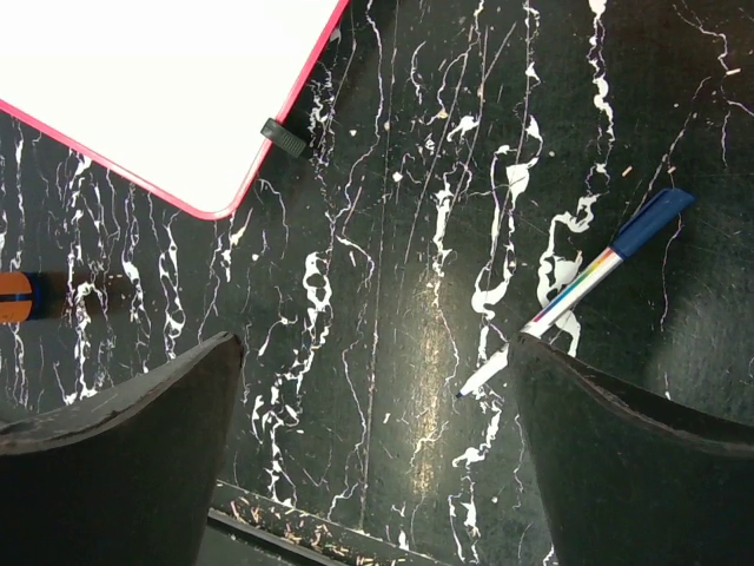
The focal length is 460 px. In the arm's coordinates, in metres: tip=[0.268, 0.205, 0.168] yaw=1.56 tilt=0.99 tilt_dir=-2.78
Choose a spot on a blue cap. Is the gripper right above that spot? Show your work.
Blue cap: at (668, 201)
Going straight down, the gripper lands at: (500, 323)
Offset right in the picture ≈ 0.089 m
Offset up in the picture ≈ 0.064 m
Picture right, in the arm's axes = (cos(yaw), sin(yaw)) = (cos(1.56), sin(1.56)) = (0.011, 1.000)
Picture up, in the arm's axes = (-sin(yaw), cos(yaw)) = (-1.000, 0.011)
Move = offset right * picture right + offset up * picture up = 0.089 * (0.011, 1.000) + 0.064 * (-1.000, 0.011) = (-0.063, 0.090) m
Target = tip + move = (0.268, 0.205) + (-0.063, 0.090) = (0.205, 0.295) m
Length of the move = sqrt((-0.063)^2 + 0.090^2) = 0.110 m
Lined up (within 0.02 m)? 0.110 >= 0.02, so no
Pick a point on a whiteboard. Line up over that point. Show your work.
Whiteboard: at (163, 89)
Going straight down, the gripper lands at: (500, 323)
Offset right in the picture ≈ -0.205 m
Offset up in the picture ≈ 0.160 m
Picture right, in the arm's axes = (cos(yaw), sin(yaw)) = (cos(1.56), sin(1.56)) = (0.011, 1.000)
Picture up, in the arm's axes = (-sin(yaw), cos(yaw)) = (-1.000, 0.011)
Move = offset right * picture right + offset up * picture up = -0.205 * (0.011, 1.000) + 0.160 * (-1.000, 0.011) = (-0.162, -0.203) m
Target = tip + move = (0.268, 0.205) + (-0.162, -0.203) = (0.106, 0.002) m
Length of the move = sqrt((-0.162)^2 + (-0.203)^2) = 0.260 m
Lined up to begin with (within 0.02 m)? 0.260 >= 0.02, so no
